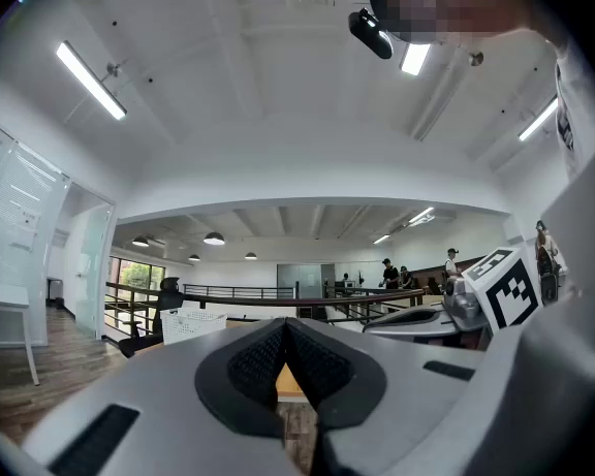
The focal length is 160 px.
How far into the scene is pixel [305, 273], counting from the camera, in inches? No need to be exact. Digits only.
291

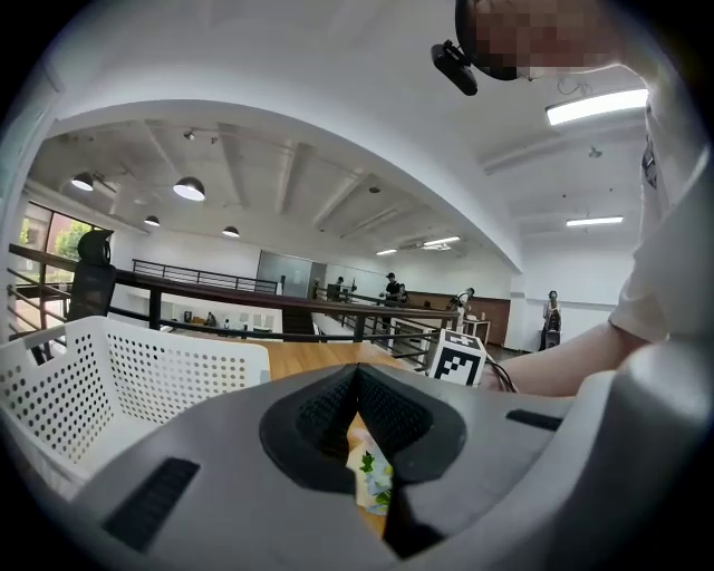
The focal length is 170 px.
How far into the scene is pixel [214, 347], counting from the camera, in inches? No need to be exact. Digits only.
9

